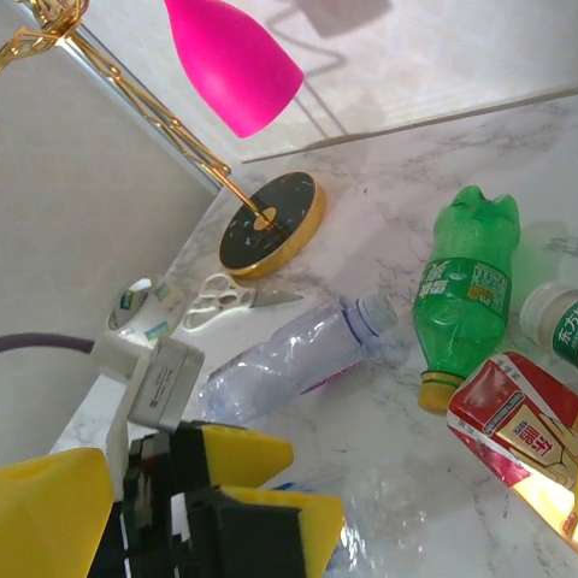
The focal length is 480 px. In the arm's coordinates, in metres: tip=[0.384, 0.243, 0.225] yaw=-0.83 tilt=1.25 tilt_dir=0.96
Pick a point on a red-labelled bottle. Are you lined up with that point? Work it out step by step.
Red-labelled bottle: pixel (532, 441)
Where the gripper would land if lowered vertically: below the picture
Offset right in the picture: about 0.010 m
Offset up in the picture: about 0.064 m
Picture right, in the arm's axes = (cos(yaw), sin(yaw)) = (cos(-0.83), sin(-0.83)) = (0.675, -0.738)
Picture up, in the arm's axes = (-sin(yaw), cos(yaw)) = (0.738, 0.675)
Move = offset right * picture right + offset up * picture up = 0.010 * (0.675, -0.738) + 0.064 * (0.738, 0.675) = (0.054, 0.036) m
Target = tip + move = (0.384, 0.243) + (0.054, 0.036) = (0.438, 0.279) m
Distance to move = sqrt(0.054^2 + 0.036^2) = 0.065 m
Lined up (within 0.02 m)? 0.065 >= 0.02, so no
